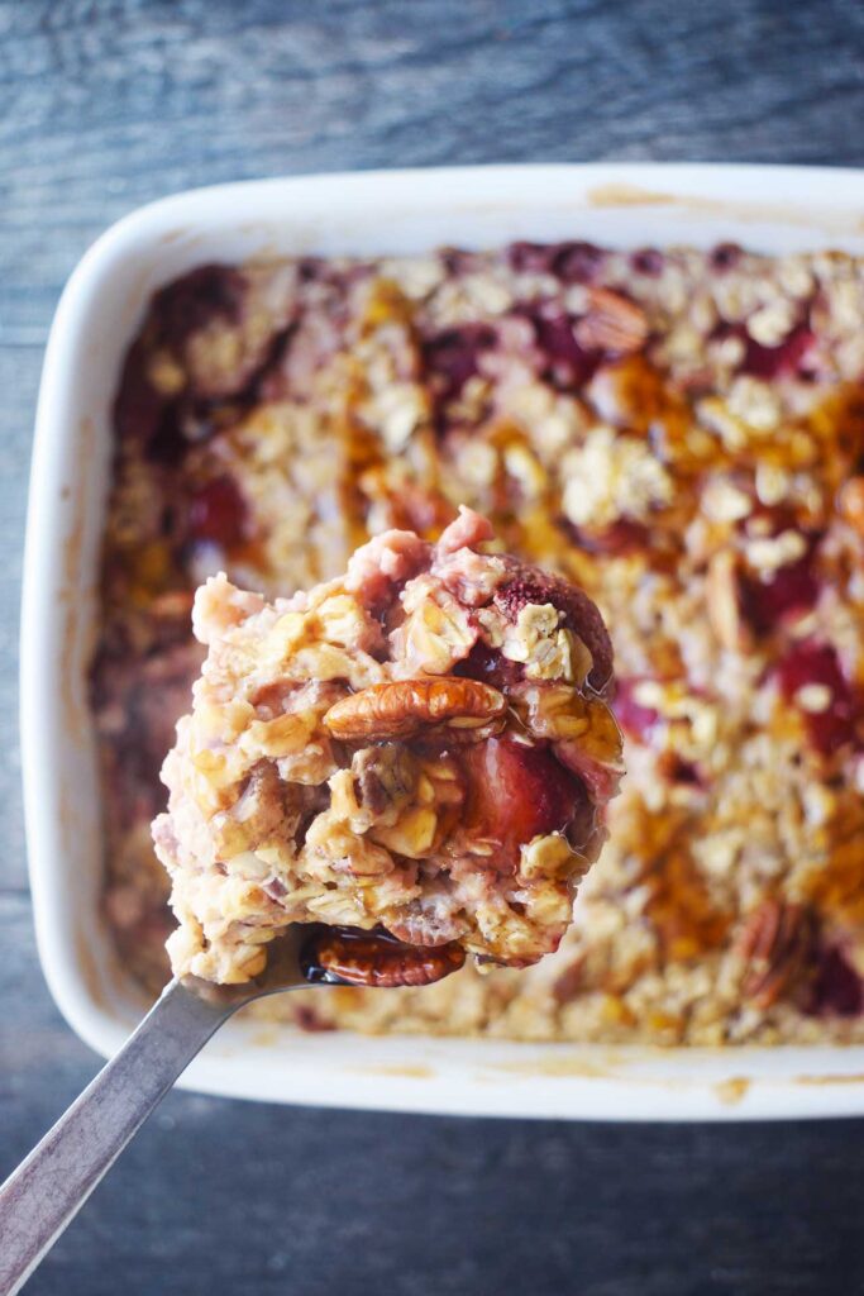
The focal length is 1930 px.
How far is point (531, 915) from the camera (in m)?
0.31
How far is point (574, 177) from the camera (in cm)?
40.3
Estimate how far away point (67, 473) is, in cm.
41.0
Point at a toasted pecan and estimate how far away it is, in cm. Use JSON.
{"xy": [414, 708], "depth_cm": 30.1}
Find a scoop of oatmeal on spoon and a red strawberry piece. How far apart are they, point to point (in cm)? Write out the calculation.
Scoop of oatmeal on spoon: at (390, 766), depth ≈ 30.7 cm
Red strawberry piece: at (519, 795), depth ≈ 31.1 cm
Difference in the image plane ≈ 2.1 cm
Depth difference = 31.1 − 30.7 = 0.4 cm
Straight-line distance = √(difference in the image plane² + depth difference²) = √(2.1² + 0.4²) = 2.1 cm
